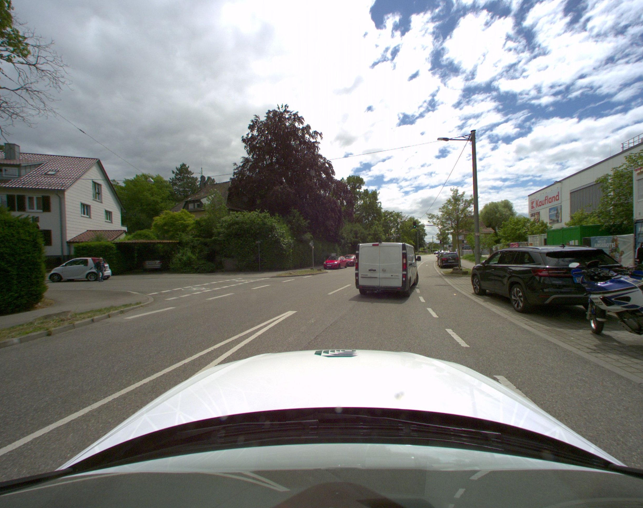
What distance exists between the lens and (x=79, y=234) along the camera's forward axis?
2489cm

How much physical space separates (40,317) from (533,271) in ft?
43.7

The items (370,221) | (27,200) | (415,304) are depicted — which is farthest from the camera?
(370,221)

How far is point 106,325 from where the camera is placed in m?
6.57

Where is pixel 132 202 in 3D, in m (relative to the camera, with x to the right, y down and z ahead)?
(-32.32, -8.65, 44.91)

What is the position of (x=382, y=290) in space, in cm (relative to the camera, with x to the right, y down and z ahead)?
(209, 122, 854)

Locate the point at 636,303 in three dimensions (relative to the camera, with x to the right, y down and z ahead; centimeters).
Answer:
(474, 74, 361)

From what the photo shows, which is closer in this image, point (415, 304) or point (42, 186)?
point (415, 304)

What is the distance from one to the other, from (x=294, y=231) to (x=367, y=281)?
2238 centimetres

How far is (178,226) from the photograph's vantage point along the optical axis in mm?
25212

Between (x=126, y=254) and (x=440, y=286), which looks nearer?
(x=440, y=286)

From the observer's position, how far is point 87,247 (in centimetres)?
1977

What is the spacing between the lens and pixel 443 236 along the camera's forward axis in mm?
38570

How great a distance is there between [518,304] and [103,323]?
10.7m

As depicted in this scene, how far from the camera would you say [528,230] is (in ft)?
123

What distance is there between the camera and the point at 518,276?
6052 millimetres

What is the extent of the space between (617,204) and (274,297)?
2294cm

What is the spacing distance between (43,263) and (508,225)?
50.0m

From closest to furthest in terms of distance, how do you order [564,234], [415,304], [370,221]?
1. [415,304]
2. [564,234]
3. [370,221]

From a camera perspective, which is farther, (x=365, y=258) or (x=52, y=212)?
(x=52, y=212)

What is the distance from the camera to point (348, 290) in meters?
10.5

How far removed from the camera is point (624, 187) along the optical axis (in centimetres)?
1564

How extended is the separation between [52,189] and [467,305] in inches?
1251
